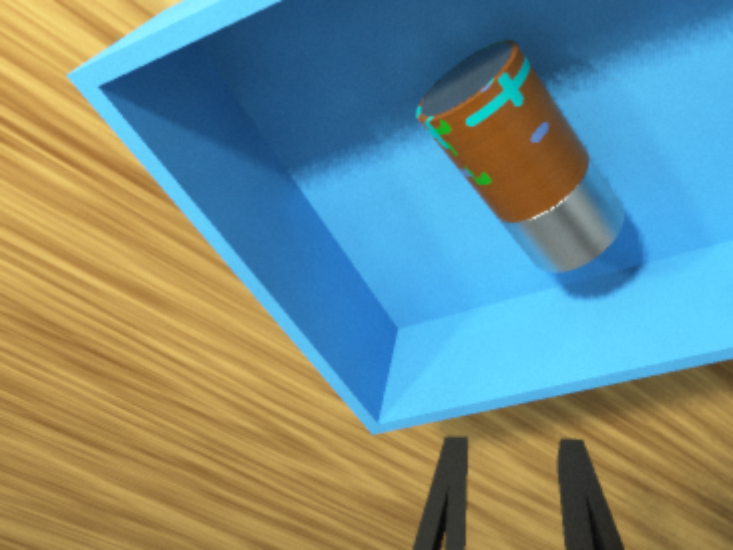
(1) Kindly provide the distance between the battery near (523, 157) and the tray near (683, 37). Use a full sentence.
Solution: Measured point to point, the battery near (523, 157) and the tray near (683, 37) are 2.3 inches apart.
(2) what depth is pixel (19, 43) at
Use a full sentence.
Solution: Relative to the camera, pixel (19, 43) sits at a depth of 7.8 inches.
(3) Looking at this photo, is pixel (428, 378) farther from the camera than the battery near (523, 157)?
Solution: yes
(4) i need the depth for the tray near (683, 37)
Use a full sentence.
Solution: The tray near (683, 37) lies at roughly 5.8 inches from the camera.
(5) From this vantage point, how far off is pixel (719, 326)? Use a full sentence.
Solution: The picture puts pixel (719, 326) at a depth of 6.6 inches.
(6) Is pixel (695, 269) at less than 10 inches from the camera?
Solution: yes
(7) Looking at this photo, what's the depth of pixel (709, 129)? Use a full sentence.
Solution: In camera coordinates, pixel (709, 129) has a depth of 6.4 inches.
